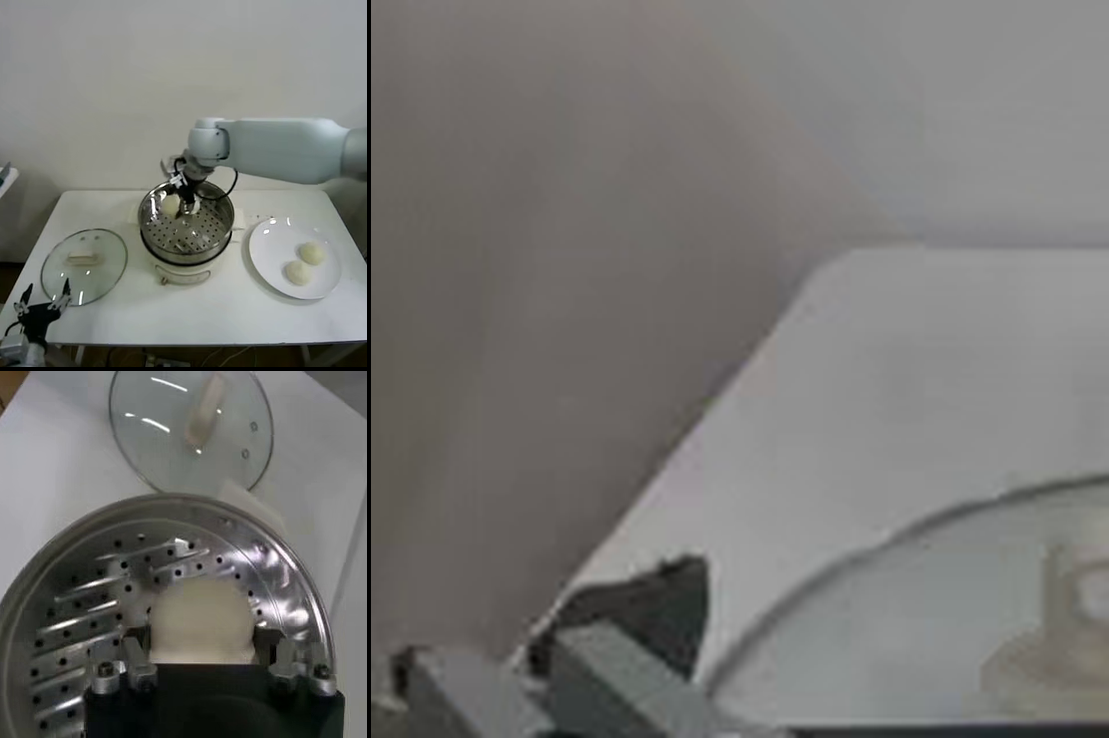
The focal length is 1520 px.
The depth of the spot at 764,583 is 49.2 centimetres.
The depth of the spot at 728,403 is 61.3 centimetres.
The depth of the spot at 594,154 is 79.8 centimetres.
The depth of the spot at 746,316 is 80.6 centimetres.
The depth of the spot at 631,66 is 76.9 centimetres.
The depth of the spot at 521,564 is 93.1 centimetres.
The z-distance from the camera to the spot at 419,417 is 91.0 centimetres.
